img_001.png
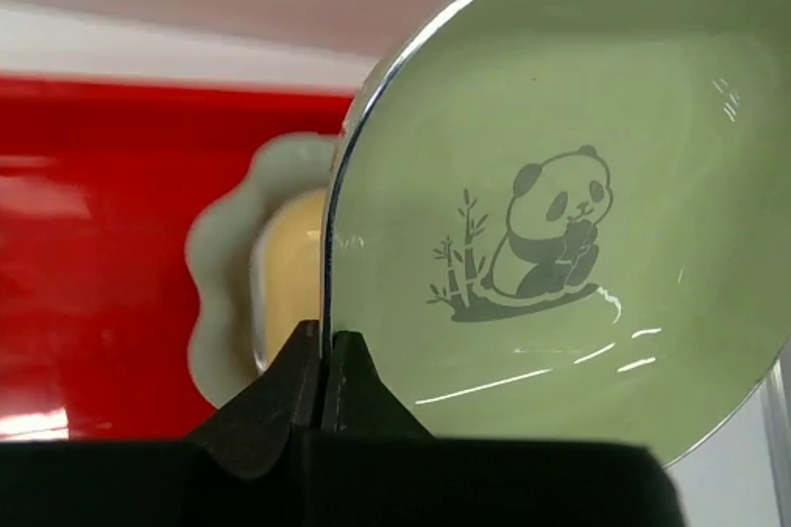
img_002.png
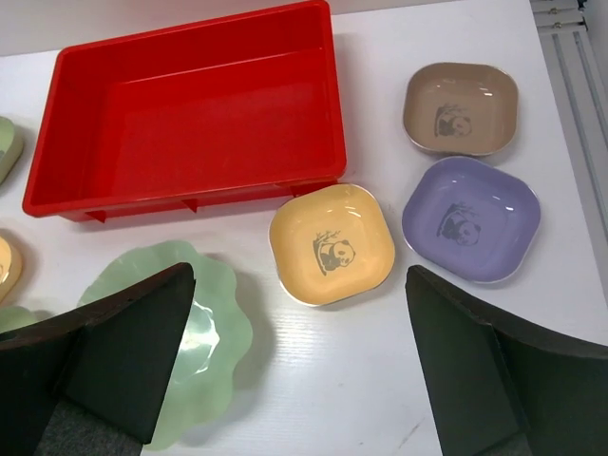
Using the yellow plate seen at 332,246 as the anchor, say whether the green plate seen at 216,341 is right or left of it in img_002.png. left
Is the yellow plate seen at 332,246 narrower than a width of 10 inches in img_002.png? yes
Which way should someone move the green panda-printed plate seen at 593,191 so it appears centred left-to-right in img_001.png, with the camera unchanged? left
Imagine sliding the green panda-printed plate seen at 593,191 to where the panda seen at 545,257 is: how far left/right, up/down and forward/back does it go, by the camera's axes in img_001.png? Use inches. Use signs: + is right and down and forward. -0.5, 0.7, 0.2
